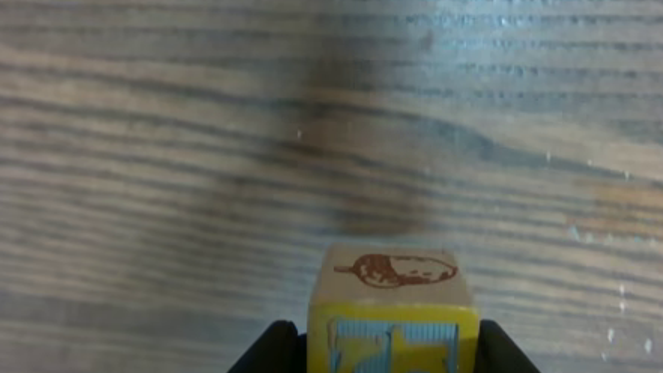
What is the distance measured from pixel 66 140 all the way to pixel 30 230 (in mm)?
30

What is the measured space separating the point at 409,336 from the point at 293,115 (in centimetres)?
7.6

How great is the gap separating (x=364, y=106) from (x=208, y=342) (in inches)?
3.43

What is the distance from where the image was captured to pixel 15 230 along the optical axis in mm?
151

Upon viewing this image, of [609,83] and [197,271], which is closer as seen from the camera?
[609,83]

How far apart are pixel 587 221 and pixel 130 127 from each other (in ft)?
0.443

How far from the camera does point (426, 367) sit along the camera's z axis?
0.268 ft

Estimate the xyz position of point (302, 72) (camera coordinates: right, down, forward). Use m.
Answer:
(-0.008, -0.031, 0.135)

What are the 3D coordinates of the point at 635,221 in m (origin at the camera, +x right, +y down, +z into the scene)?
(0.090, 0.011, 0.138)

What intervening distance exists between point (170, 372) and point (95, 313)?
29mm

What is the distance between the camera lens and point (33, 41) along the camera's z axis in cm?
13.9

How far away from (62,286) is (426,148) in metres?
0.117

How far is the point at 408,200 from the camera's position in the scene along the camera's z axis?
0.141 m

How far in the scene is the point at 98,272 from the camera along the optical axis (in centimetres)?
15.2

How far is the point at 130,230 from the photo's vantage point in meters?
0.149

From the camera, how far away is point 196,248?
5.86 inches

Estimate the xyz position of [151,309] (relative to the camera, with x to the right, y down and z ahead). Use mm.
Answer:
(-55, 37, 154)

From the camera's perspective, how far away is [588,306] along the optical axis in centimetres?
14.5

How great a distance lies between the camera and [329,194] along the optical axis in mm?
142
